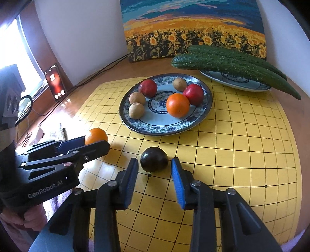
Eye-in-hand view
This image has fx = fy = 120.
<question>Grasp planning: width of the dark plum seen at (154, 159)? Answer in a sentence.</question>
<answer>To grasp the dark plum seen at (154, 159), the gripper must open about 2.9 cm.</answer>
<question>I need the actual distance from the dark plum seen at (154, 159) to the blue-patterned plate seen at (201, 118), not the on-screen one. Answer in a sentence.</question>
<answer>A straight line from the dark plum seen at (154, 159) to the blue-patterned plate seen at (201, 118) would be 7.7 cm long.</answer>
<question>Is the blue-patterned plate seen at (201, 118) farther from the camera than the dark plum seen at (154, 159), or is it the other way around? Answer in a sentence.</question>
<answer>Between the blue-patterned plate seen at (201, 118) and the dark plum seen at (154, 159), the greater distance from the camera belongs to the blue-patterned plate.</answer>
